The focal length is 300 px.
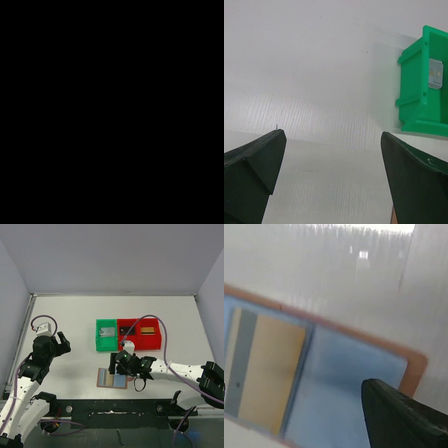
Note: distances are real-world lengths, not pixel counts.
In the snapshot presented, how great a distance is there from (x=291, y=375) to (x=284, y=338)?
0.089 ft

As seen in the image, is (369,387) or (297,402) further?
(297,402)

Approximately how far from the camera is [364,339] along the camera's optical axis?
19.6 cm

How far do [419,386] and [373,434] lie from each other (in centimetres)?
7.2

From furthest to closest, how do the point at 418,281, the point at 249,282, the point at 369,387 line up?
the point at 249,282 > the point at 418,281 > the point at 369,387

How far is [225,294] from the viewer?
211 mm

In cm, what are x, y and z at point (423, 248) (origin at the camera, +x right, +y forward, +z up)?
(5.0, 17.9, 5.0)

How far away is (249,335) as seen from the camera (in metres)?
0.209

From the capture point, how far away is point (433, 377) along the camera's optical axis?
0.628ft

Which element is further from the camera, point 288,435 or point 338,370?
point 288,435

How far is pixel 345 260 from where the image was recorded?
0.190 m

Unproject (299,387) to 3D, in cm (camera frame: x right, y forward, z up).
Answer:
(-2.6, 21.0, -3.7)

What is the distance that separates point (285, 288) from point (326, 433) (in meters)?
0.109

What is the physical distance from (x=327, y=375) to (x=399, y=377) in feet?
0.155

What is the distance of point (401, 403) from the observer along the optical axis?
10.8cm

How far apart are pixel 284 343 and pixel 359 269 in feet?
0.231

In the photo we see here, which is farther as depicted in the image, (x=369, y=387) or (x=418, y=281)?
(x=418, y=281)

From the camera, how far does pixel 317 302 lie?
19.9 cm

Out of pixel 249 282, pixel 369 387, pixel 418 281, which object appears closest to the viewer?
pixel 369 387

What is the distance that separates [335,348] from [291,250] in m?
0.071

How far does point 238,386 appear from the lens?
219mm

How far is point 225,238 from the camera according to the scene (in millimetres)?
205

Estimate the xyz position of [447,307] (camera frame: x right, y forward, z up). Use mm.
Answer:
(64, 182, 17)
